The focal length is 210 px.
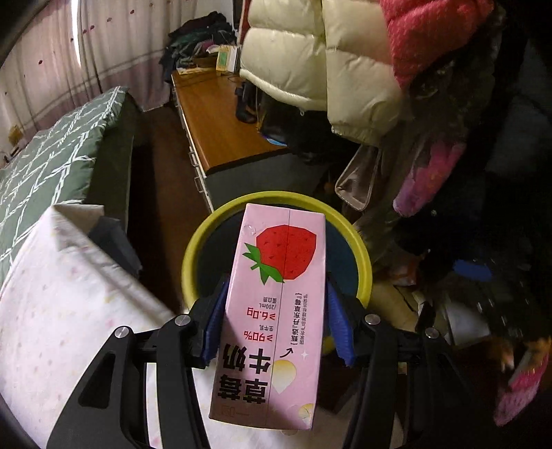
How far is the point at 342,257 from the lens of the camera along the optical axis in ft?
0.944

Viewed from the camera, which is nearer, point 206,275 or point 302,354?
point 302,354

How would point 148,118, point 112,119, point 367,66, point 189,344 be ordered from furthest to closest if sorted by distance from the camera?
1. point 148,118
2. point 112,119
3. point 367,66
4. point 189,344

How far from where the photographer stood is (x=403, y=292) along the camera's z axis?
0.632 metres

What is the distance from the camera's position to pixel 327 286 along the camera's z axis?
4.05 inches

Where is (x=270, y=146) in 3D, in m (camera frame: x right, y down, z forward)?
(-0.009, -0.236, 0.588)

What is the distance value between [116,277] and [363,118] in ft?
1.250

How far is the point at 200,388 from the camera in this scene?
0.407 feet

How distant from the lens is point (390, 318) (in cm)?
59.1

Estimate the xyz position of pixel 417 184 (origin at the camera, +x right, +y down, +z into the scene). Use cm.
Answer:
(20.2, -6.0, 24.5)

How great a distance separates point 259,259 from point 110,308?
0.170 meters

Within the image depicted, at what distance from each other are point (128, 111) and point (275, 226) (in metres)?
1.759

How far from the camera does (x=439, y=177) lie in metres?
0.213

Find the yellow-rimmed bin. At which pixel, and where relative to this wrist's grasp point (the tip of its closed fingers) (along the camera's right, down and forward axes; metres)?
[193, 256], offset (-0.099, 0.000, 0.117)

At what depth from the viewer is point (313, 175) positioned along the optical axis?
2.333 feet

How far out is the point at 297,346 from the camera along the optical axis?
8.3 cm

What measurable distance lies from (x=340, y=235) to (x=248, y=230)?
0.208 m

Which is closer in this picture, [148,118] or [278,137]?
[278,137]
